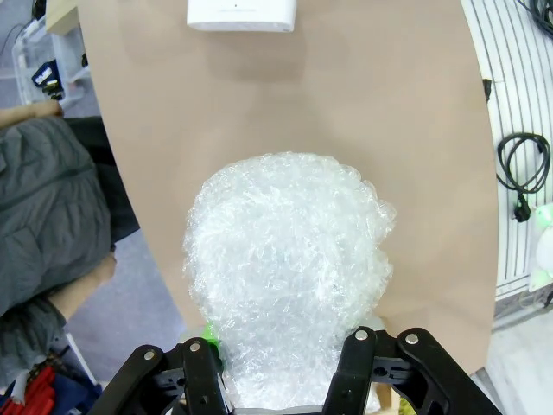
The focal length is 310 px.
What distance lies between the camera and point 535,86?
472 mm

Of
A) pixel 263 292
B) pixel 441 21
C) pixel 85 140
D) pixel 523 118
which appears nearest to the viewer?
pixel 263 292

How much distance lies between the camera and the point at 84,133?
0.601 metres

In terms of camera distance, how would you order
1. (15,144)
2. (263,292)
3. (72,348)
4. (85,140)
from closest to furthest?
(263,292) < (15,144) < (85,140) < (72,348)

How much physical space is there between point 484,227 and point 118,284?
188.3 cm

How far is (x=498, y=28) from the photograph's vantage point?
1.463ft

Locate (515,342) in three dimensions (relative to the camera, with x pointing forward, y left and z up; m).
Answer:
(1.271, -1.304, -0.718)

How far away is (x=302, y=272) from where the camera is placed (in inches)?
4.11

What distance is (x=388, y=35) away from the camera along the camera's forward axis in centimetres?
37.3

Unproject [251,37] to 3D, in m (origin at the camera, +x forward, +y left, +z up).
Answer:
(0.393, 0.039, 0.245)

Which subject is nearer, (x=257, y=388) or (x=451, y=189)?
(x=257, y=388)

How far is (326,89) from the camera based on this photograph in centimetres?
41.0

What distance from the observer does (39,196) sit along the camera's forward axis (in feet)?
1.429

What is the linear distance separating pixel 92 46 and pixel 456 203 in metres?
0.649

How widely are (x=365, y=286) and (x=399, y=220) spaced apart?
38.4cm

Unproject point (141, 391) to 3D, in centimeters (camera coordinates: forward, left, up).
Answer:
(8.4, 4.5, -5.8)

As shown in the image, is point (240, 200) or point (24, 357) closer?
point (240, 200)

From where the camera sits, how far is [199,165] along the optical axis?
46.2 centimetres

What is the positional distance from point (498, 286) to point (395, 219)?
437 mm

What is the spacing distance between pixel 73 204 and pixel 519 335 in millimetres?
2033

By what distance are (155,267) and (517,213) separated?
1653mm

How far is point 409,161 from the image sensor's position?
0.430 m

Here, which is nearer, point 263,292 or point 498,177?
point 263,292
